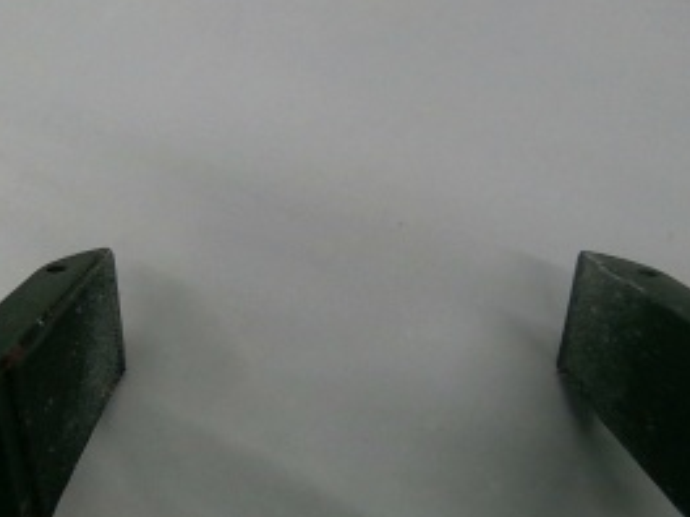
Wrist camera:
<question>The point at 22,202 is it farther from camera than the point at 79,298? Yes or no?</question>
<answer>Yes</answer>
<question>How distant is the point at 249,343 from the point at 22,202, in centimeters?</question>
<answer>~5.7 cm</answer>
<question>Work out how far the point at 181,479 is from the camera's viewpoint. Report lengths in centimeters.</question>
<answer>~9.1 cm</answer>
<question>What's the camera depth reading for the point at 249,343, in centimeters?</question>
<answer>~10.3 cm</answer>
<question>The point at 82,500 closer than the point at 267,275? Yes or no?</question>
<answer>Yes</answer>
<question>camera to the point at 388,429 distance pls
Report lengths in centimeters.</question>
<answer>~9.9 cm</answer>
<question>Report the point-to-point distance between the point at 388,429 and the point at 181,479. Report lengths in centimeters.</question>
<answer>~3.6 cm</answer>
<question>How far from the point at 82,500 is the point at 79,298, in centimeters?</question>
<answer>~3.8 cm</answer>
